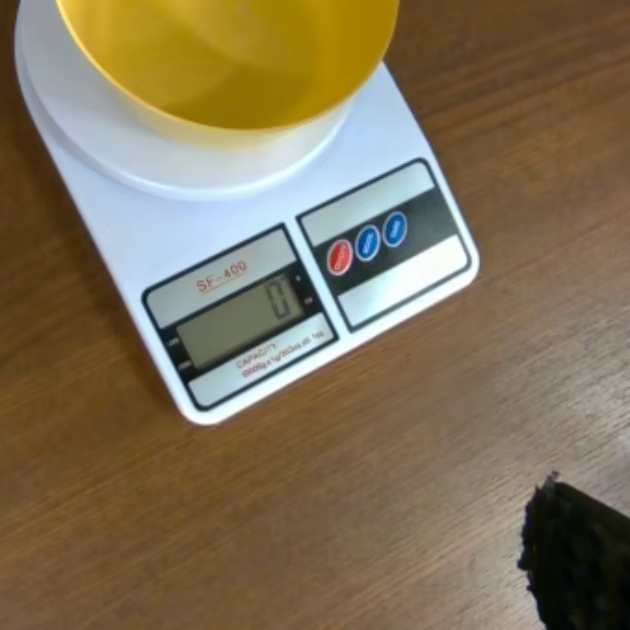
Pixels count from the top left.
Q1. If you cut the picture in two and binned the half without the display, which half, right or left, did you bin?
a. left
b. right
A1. b

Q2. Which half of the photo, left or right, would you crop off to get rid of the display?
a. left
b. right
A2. a

